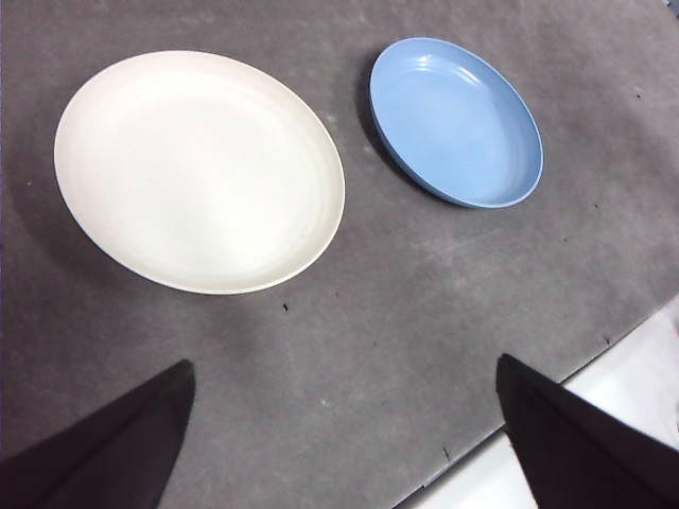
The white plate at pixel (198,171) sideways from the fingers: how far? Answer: left: 4.5 inches
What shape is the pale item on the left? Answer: Round
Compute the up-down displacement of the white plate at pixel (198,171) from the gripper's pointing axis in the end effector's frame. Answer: up: 0.1 inches
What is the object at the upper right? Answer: A shallow blue plate
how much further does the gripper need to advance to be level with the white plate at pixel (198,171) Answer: 10.2 inches
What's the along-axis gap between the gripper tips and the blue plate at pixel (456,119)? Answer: 16.5 inches
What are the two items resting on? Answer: A dark grey surface
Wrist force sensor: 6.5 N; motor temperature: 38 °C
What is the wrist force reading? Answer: The wrist force sensor reads 6.5 N.
